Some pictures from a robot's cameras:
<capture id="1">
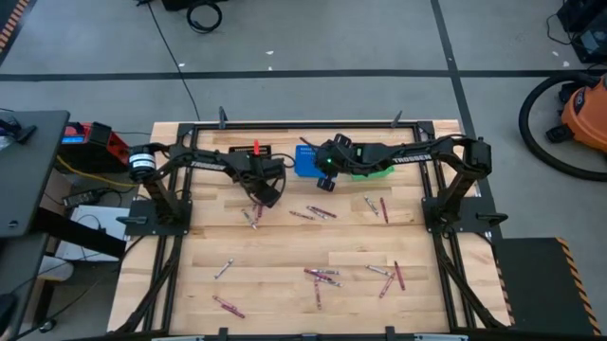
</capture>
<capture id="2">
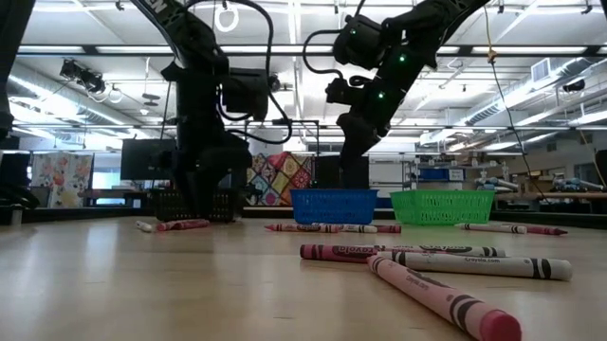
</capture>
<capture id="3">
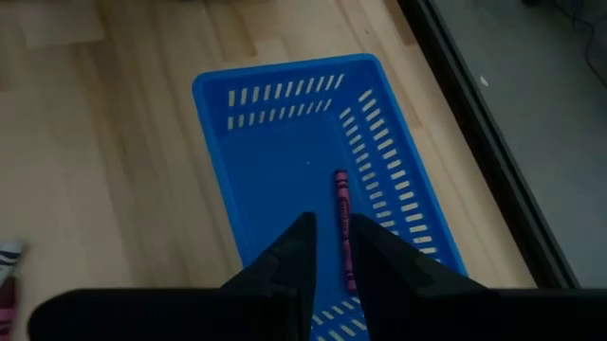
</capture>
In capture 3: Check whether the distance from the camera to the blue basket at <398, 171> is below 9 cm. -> Nope.
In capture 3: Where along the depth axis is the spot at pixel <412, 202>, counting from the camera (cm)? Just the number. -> 18.5
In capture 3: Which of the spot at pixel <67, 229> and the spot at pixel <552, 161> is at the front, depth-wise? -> spot at pixel <67, 229>
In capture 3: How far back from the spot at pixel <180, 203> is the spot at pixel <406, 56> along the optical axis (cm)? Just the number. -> 9.3
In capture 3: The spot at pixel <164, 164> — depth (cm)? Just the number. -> 19.1
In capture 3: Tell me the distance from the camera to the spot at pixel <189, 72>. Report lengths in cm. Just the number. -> 21.2
